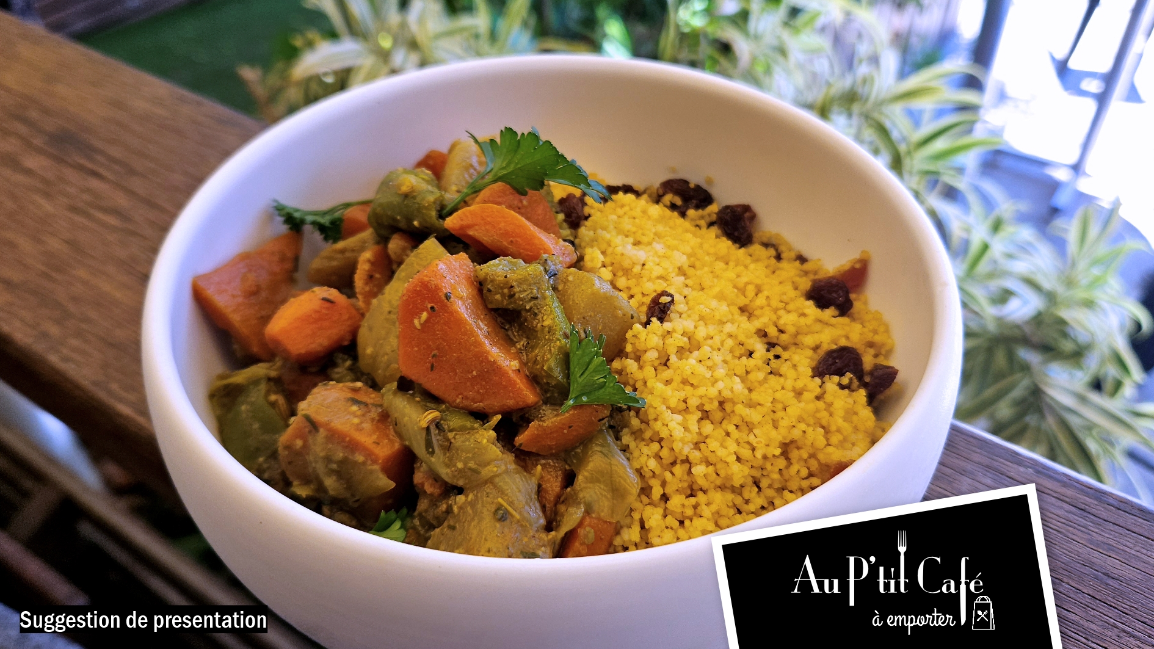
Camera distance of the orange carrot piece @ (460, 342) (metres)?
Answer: Roughly 0.20 metres from the viewpoint.
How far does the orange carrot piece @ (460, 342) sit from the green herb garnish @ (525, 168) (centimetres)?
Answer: 5 centimetres
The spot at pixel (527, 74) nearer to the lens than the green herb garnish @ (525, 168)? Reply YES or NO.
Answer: NO
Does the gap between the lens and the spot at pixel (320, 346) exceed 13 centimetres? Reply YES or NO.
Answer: YES
